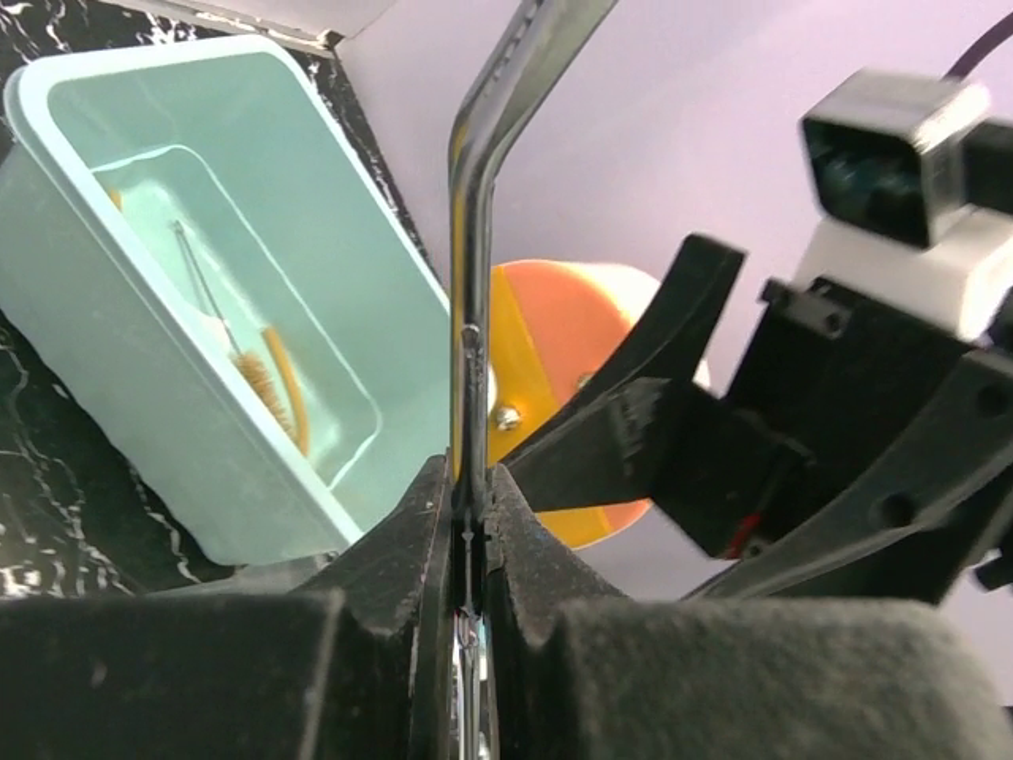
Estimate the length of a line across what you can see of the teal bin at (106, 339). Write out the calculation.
Real size ≈ 23.1 cm
Opposite edges: (76, 398), (358, 160)
Apparent size = √((358 − 76)² + (398 − 160)²) = 369 px
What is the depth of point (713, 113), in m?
0.659
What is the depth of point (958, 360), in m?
0.178
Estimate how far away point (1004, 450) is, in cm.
15.1
